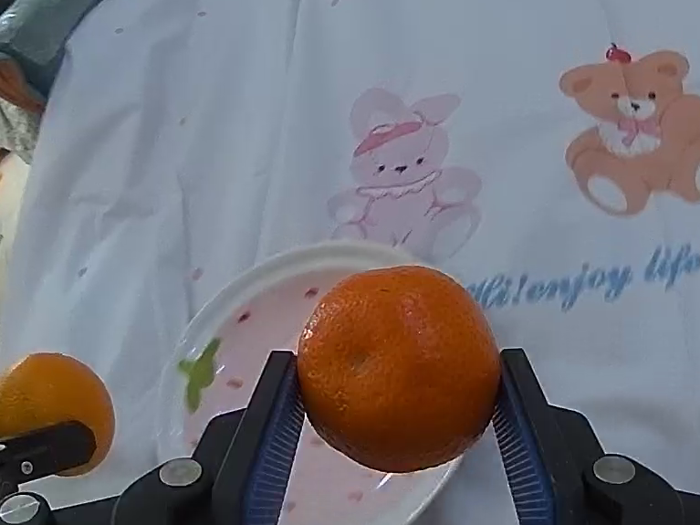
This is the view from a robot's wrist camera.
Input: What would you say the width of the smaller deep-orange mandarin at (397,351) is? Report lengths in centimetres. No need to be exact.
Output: 4
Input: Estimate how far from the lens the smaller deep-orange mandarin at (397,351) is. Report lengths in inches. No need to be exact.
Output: 4
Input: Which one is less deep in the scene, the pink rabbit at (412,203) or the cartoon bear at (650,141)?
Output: cartoon bear
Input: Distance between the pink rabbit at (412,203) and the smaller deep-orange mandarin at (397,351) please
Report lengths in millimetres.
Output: 276
